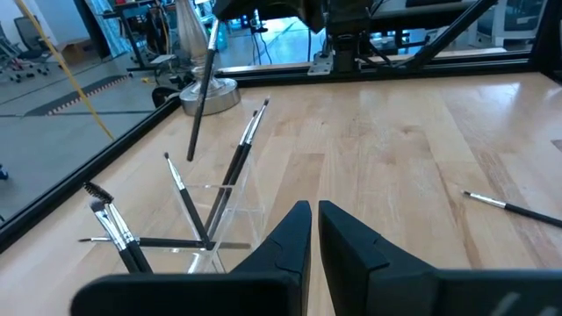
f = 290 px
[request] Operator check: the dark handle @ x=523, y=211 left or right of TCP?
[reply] right
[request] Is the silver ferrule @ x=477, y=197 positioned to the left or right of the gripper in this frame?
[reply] right
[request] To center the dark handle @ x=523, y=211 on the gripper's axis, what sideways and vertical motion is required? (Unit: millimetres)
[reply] right 231 mm, down 88 mm
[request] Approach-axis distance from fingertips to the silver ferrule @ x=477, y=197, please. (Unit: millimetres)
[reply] 184 mm
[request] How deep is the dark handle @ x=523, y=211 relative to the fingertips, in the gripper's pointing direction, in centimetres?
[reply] 15.3 cm
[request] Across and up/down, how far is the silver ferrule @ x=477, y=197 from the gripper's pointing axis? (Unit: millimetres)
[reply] right 204 mm, down 87 mm
